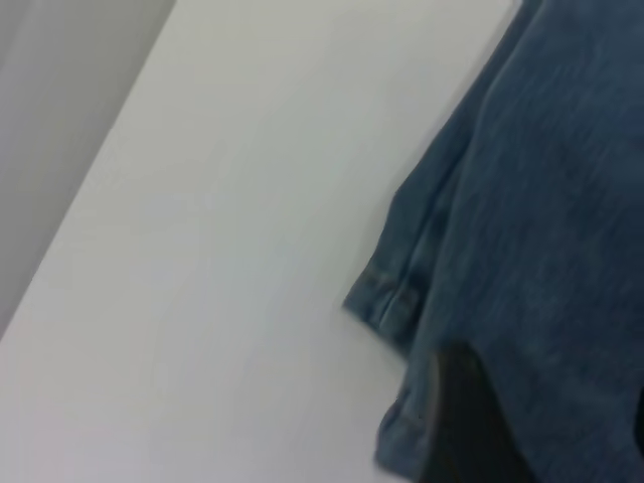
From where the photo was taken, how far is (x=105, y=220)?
285 millimetres

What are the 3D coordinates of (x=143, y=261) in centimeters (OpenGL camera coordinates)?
(-8.2, -0.5, -27.2)

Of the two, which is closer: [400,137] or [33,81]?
[400,137]

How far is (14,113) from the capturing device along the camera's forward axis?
315 millimetres

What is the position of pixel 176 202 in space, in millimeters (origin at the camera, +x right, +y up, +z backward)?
(-66, 20, -267)

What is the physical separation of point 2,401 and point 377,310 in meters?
0.20

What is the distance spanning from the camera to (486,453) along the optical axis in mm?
85

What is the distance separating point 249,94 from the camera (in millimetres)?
255

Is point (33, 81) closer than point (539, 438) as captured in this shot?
No

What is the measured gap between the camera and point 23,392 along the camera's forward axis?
29.5cm

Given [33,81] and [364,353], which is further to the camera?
[33,81]

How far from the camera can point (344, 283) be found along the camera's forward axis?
0.23m

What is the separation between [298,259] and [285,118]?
0.188 feet

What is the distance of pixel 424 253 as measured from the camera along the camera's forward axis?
20.9 centimetres

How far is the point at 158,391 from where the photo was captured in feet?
0.85

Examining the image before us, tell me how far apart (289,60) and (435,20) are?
0.06m

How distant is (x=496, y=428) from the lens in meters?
0.09

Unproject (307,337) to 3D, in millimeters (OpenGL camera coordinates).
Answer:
(-8, -33, -229)

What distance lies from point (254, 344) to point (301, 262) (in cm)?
3.8

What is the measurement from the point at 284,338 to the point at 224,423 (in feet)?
0.14

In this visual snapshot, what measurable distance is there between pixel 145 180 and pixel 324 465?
0.480 ft
